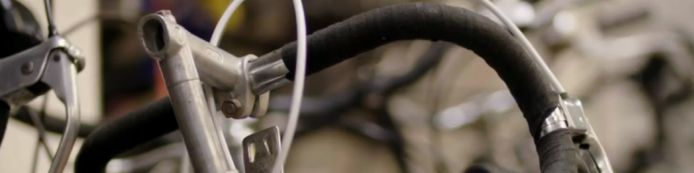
Seen from the camera, the surface at <196, 106> lies at a depth of 20 inches.
Seen from the camera, the metal ferrule near <268, 72> lies at a depth of 21 inches.
Seen from the camera, the surface at <541, 128> lies at a depth of 21 inches.
Seen from the camera, the surface at <175, 78> lies at a depth of 20 inches.
